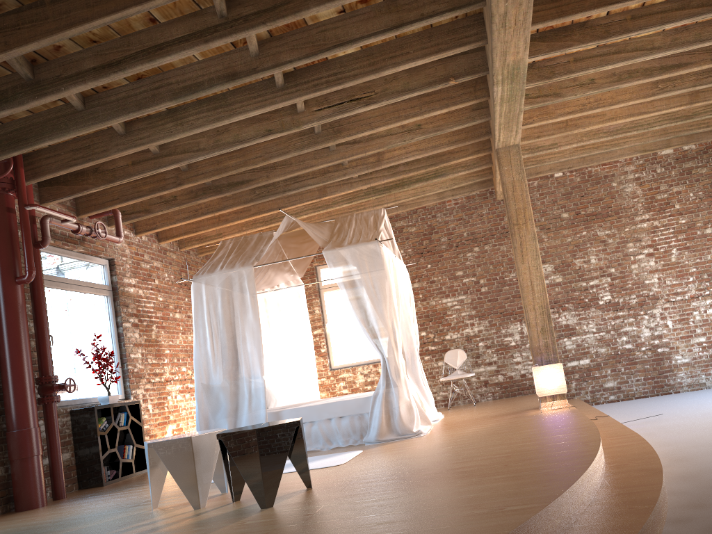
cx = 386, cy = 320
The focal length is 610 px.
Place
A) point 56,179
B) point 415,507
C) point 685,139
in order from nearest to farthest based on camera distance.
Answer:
point 415,507 < point 56,179 < point 685,139

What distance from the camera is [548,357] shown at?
23.2 feet

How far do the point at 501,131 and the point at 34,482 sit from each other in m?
5.81

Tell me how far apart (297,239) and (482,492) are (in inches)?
212

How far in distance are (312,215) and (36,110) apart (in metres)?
4.82

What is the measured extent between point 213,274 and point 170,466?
10.4 feet

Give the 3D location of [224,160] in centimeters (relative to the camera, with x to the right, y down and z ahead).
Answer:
(-183, -179, 692)

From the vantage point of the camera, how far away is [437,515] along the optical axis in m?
2.87

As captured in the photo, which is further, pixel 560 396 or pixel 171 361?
pixel 171 361

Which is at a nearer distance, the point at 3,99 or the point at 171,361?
the point at 3,99

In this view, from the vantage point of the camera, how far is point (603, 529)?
2.79 metres

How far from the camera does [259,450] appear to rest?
3765mm

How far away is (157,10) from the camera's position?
4.37m

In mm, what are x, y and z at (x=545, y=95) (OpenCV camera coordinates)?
(1772, -2518, 6881)

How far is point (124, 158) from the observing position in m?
6.49

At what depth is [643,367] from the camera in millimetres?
9342

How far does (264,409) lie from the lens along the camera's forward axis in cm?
661

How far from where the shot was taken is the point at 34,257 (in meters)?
6.10

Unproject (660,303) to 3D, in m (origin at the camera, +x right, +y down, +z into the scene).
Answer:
(4.18, -0.25, 9.35)

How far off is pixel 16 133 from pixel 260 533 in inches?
174

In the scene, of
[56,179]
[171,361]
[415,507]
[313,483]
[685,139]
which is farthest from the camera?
[685,139]

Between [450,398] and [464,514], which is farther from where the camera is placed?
[450,398]

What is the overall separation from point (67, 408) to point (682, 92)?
25.6ft
